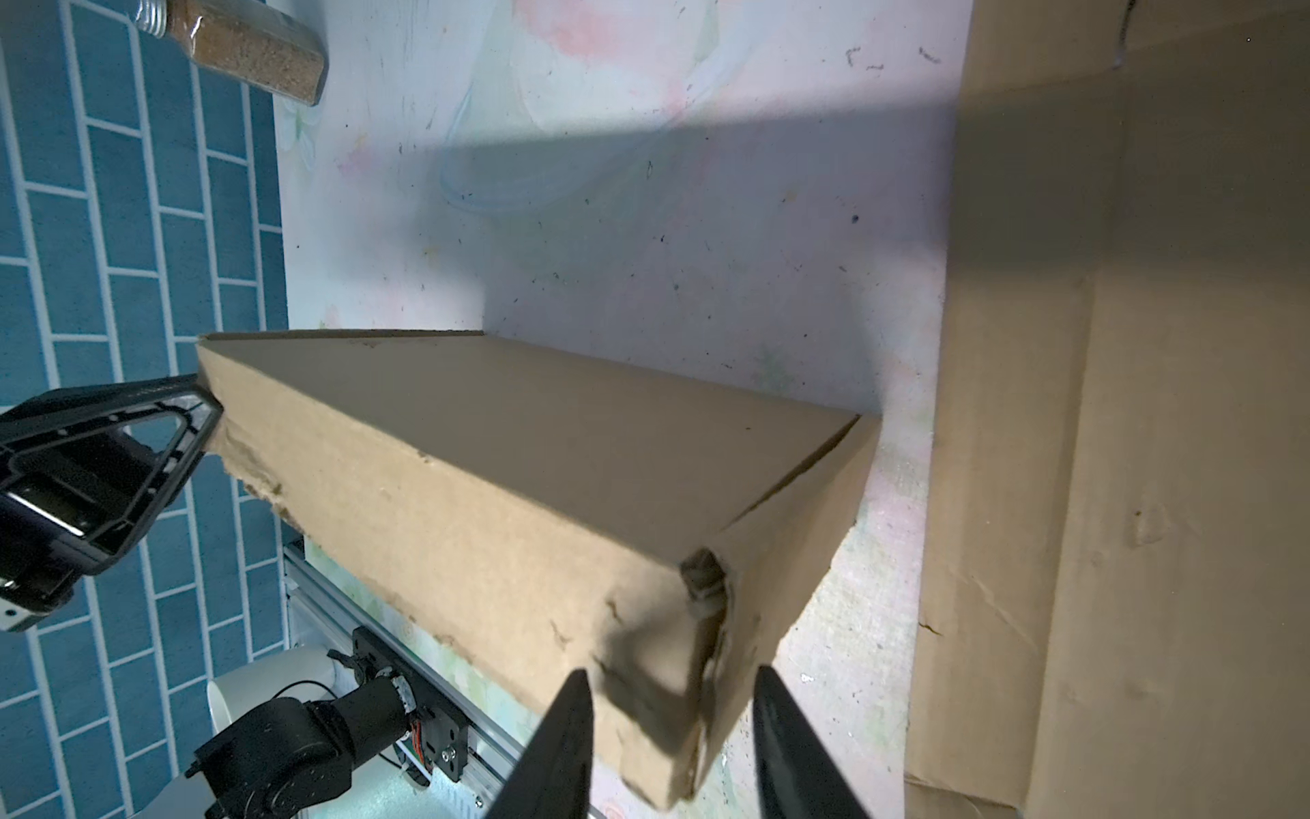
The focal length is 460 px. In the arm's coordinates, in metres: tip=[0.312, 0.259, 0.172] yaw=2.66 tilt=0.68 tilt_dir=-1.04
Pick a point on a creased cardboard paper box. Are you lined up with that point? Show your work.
Creased cardboard paper box: pixel (598, 516)
Where the gripper would land if lowered straight down: (661, 694)
Offset right in the picture ≈ -0.014 m
Offset up in the picture ≈ 0.033 m
Picture right, in the arm's axes = (cos(yaw), sin(yaw)) = (cos(2.66), sin(2.66)) = (-0.886, 0.463)
Picture up, in the arm's axes = (-sin(yaw), cos(yaw)) = (-0.463, -0.886)
Move = offset right * picture right + offset up * picture up = -0.014 * (-0.886, 0.463) + 0.033 * (-0.463, -0.886) = (-0.003, -0.036) m
Goal = tip + move = (0.312, 0.259) + (-0.003, -0.036) = (0.309, 0.223) m
Length of the move = sqrt((-0.003)^2 + (-0.036)^2) = 0.036 m
Lined up (within 0.02 m)? 0.036 >= 0.02, so no
